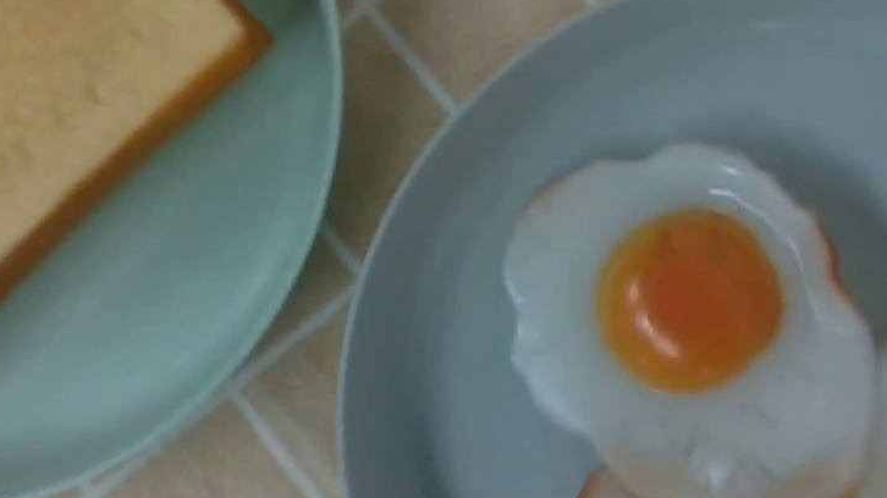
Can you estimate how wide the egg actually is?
9.0 cm.
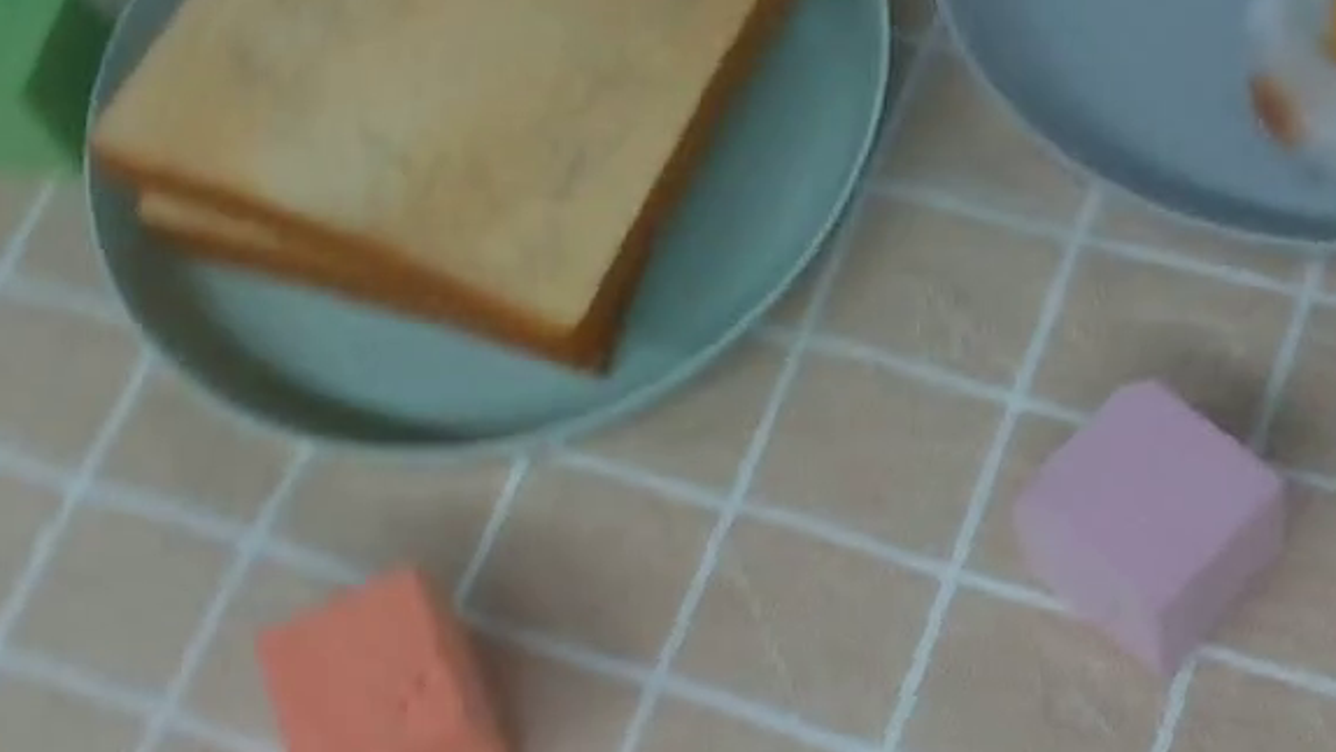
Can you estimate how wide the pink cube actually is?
4.3 cm.
